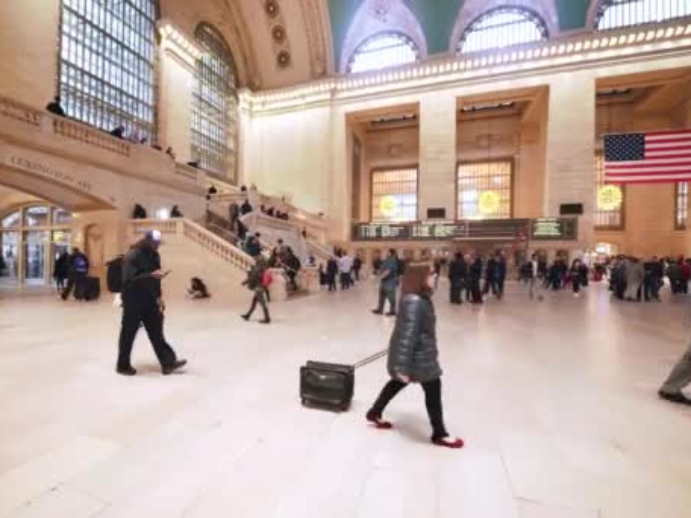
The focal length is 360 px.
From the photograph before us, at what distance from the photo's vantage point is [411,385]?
3678 mm

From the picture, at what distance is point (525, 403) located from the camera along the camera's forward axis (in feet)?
10.7

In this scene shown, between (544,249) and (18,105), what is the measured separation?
24.0 metres

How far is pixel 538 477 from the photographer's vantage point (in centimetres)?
213

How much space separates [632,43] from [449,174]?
11.7 meters

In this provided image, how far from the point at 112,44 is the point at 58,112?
959cm

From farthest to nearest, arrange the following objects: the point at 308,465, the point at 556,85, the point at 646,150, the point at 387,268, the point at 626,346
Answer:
the point at 556,85 > the point at 646,150 > the point at 387,268 > the point at 626,346 > the point at 308,465

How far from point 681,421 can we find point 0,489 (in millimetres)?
4633

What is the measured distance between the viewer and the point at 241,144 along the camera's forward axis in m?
27.4

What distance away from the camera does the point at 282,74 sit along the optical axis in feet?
91.0

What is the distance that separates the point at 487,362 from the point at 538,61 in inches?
948

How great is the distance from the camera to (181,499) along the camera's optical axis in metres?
1.80

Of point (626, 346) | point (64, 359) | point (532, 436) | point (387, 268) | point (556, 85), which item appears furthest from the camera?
point (556, 85)

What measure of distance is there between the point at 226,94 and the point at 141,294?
26776 mm

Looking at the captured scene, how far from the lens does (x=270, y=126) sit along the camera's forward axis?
27.9 m

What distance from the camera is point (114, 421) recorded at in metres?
2.65

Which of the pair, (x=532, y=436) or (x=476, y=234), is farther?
(x=476, y=234)

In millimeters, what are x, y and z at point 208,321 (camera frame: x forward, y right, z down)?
(6915, -2689, 1225)

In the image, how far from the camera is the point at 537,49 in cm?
2209

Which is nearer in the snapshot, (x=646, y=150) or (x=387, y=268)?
(x=387, y=268)

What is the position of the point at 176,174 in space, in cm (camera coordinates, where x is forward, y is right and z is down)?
(1466, -704, -349)

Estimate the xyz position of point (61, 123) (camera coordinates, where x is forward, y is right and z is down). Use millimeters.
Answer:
(10065, -8234, -3923)

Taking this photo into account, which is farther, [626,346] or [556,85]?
[556,85]
